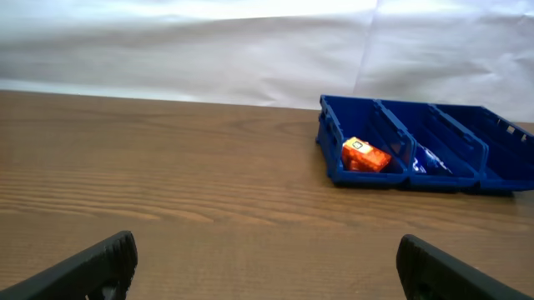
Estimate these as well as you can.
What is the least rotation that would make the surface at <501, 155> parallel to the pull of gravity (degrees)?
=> 4
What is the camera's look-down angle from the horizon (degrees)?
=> 33
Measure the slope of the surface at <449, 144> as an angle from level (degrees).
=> 87
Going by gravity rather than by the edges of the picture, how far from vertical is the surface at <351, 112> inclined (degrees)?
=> 1
